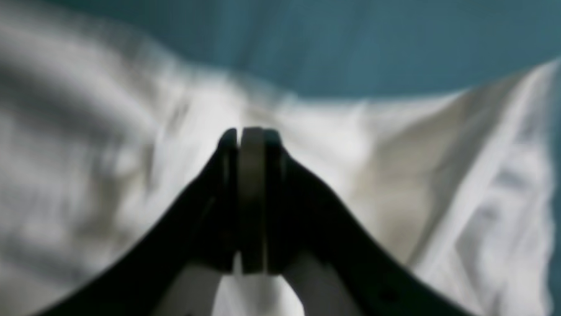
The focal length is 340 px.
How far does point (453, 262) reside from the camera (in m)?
0.255

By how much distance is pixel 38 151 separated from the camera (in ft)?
0.884

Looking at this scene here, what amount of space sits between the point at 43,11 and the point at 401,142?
0.357 meters

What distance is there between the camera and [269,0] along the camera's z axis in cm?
33.9

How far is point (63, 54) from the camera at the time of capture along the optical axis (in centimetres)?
30.5

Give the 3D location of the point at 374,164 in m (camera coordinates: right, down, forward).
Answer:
(0.076, 0.006, 0.281)

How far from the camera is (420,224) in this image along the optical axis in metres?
0.265

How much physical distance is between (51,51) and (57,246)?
0.183 metres

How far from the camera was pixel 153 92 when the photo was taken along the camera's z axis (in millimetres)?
297

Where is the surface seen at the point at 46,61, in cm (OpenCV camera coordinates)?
(-21.5, -8.8, 30.1)

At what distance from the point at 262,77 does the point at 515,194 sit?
22.7 centimetres

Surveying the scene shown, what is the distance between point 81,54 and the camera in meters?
0.306

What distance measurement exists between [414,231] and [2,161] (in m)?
0.333

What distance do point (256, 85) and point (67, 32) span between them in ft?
0.619

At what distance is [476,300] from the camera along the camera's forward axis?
24.6cm

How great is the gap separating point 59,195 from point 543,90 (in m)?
0.419

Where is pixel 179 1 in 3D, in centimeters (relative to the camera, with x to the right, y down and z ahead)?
(-10.0, -15.4, 33.3)

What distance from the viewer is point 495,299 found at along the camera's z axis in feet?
0.812
